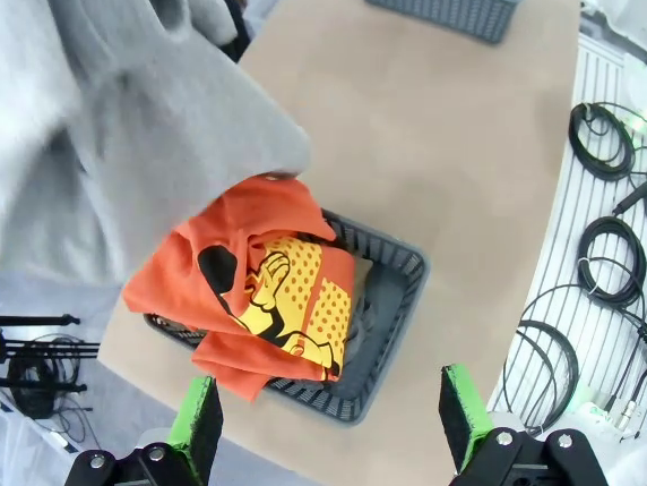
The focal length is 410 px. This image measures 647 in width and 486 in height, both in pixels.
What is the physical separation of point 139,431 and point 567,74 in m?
1.798

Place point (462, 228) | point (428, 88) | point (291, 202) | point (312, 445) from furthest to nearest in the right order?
point (428, 88) > point (462, 228) > point (312, 445) > point (291, 202)

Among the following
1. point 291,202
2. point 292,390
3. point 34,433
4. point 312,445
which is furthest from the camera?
point 34,433

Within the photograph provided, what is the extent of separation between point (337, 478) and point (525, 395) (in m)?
0.367

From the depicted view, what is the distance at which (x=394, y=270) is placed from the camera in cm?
57.9

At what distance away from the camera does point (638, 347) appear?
2.071 feet

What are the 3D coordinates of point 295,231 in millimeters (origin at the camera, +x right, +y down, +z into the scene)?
(-27, -11, 405)

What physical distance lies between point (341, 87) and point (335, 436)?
1.796 ft

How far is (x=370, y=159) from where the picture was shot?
62.7cm

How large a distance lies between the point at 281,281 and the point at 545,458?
314 millimetres

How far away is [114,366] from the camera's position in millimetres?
596

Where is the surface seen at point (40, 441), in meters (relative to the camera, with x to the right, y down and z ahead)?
(-1.270, 0.880, 1.366)

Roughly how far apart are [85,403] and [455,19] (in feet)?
6.135

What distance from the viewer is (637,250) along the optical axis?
662 mm

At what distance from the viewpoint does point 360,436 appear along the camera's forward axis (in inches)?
21.17

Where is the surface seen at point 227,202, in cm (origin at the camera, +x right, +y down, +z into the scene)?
(-9.2, -4.0, 38.7)

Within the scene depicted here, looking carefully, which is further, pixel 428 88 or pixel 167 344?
pixel 428 88

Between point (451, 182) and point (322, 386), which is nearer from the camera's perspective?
point (322, 386)

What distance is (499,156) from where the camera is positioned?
60.7cm

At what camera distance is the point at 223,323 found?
15.97 inches

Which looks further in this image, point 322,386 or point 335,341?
point 322,386

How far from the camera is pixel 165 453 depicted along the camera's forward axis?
3.41 inches

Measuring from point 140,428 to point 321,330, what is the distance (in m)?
1.412
